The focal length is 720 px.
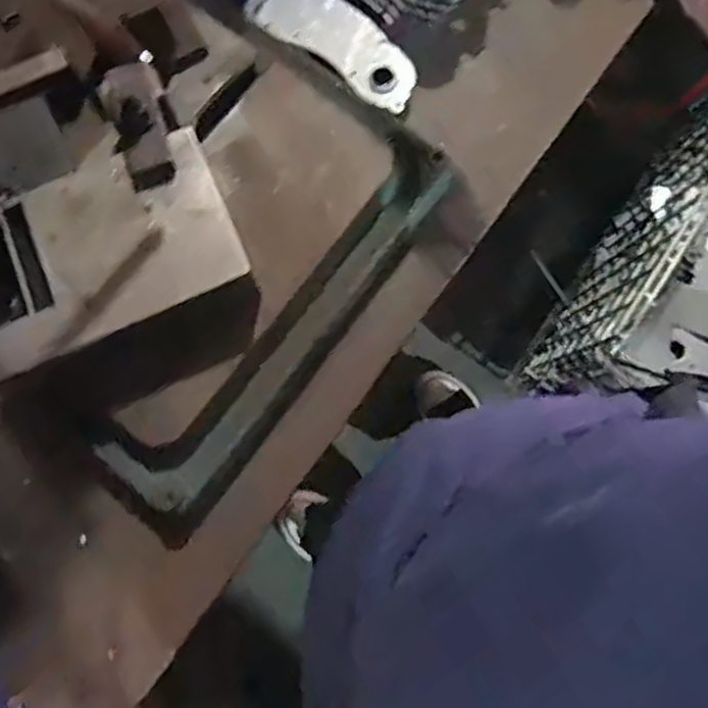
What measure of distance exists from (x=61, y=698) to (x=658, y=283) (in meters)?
0.639

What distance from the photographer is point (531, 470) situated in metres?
0.390

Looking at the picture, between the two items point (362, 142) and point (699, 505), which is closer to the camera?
point (699, 505)

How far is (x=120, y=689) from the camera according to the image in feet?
1.967

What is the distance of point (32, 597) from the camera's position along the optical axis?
0.582 meters

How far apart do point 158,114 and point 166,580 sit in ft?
1.225

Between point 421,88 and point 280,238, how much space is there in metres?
0.224

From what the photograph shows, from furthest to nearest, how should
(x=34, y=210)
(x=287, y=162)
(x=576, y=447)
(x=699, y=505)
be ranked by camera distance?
(x=287, y=162) → (x=34, y=210) → (x=576, y=447) → (x=699, y=505)

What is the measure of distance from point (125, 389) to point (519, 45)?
472mm

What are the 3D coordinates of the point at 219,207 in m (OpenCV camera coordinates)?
(-0.094, -0.103, 0.489)

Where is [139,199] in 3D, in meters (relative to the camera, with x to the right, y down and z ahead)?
(-0.149, -0.107, 0.480)

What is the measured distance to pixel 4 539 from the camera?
0.578 m

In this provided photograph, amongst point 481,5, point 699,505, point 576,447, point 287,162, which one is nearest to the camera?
point 699,505

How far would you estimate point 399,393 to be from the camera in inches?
26.10

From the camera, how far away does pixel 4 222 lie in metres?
0.472

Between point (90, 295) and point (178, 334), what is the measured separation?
0.126 m

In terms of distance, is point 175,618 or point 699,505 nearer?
point 699,505

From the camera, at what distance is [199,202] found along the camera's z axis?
48.5 centimetres

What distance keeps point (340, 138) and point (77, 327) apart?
0.252 meters

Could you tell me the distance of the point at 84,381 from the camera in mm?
597

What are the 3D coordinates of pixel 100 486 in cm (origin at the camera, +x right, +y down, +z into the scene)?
(-20.7, 10.2, 61.0)

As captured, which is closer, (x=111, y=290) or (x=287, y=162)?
(x=111, y=290)

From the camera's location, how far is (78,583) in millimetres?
598
